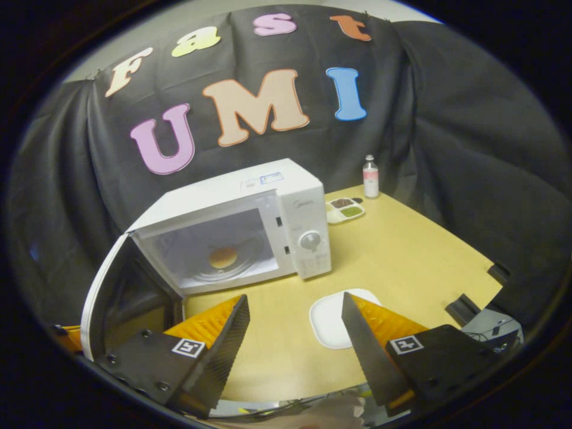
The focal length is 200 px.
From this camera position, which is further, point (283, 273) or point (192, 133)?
point (192, 133)

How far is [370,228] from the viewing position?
55.2 cm

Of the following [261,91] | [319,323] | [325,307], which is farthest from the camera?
[261,91]

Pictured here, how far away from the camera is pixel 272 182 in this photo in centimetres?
37.2

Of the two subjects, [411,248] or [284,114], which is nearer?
[411,248]

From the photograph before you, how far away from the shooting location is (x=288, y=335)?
30.2 cm

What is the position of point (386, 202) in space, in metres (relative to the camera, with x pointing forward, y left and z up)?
(0.663, -0.390, 0.056)

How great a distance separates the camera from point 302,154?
725mm

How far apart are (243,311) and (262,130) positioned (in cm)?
68.3

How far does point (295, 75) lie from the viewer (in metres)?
0.54

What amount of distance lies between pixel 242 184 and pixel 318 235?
201 millimetres

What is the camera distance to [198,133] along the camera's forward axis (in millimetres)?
600

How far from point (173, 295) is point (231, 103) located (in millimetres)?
718

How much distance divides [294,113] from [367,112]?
1.089 feet

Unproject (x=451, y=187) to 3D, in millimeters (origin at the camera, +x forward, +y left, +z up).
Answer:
(645, -788, 153)

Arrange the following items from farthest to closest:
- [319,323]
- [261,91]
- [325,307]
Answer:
[261,91], [325,307], [319,323]

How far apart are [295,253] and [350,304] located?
260 mm

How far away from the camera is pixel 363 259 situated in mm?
446

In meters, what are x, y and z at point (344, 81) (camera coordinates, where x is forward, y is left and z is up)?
(0.572, -0.233, 0.628)

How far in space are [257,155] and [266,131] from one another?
0.11m

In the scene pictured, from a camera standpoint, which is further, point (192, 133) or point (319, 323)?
point (192, 133)

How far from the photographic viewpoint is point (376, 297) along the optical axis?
1.075ft

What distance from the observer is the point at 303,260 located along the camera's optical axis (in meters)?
0.39
